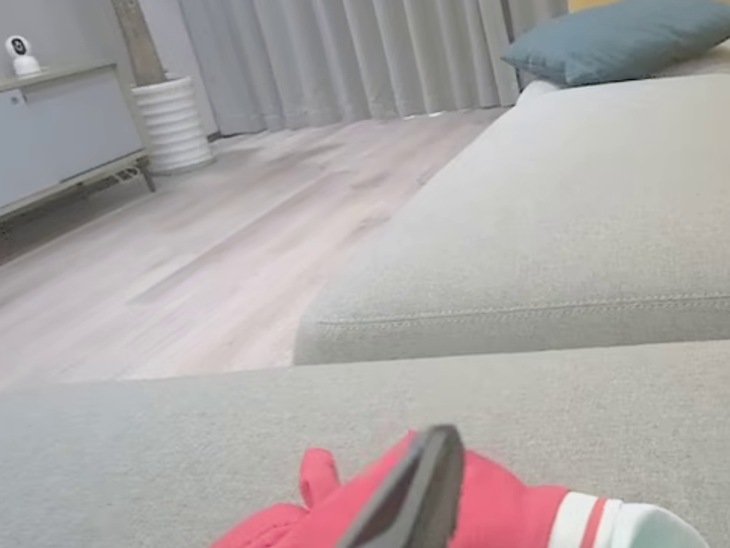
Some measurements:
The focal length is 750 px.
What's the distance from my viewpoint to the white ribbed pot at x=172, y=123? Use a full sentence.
The range from the camera to the white ribbed pot at x=172, y=123 is 3.70 m.

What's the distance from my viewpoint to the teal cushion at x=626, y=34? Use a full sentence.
The range from the camera to the teal cushion at x=626, y=34 is 1.66 m.

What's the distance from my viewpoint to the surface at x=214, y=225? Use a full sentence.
The range from the camera to the surface at x=214, y=225 is 2.73 m.

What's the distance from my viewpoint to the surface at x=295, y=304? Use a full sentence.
The range from the camera to the surface at x=295, y=304 is 1.86 m.

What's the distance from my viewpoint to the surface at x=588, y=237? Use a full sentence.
The range from the camera to the surface at x=588, y=237 is 0.72 m.

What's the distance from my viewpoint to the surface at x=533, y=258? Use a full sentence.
The range from the camera to the surface at x=533, y=258 is 0.72 m.

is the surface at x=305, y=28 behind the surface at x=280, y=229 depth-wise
Yes

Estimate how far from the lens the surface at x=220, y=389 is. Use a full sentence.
The surface at x=220, y=389 is at a depth of 0.58 m.

